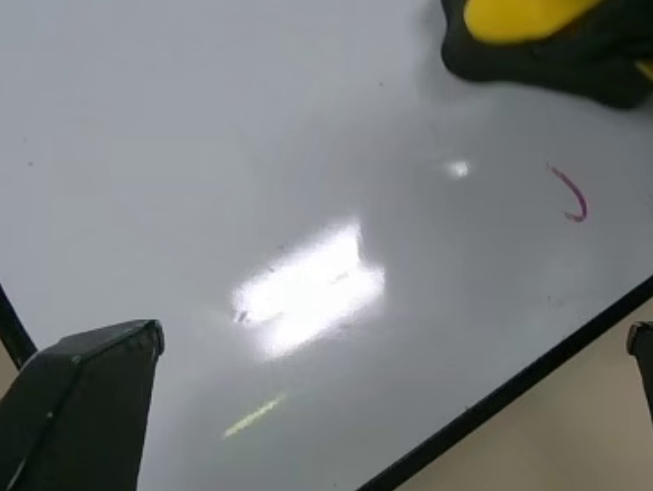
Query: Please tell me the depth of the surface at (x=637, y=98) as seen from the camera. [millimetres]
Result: 210 millimetres
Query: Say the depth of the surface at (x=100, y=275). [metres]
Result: 0.155 metres
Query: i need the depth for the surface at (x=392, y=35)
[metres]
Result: 0.205 metres
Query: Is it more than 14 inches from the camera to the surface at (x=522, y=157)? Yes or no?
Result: No
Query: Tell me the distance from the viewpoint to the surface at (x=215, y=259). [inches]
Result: 6.5 inches
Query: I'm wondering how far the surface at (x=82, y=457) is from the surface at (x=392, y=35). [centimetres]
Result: 16.0 centimetres
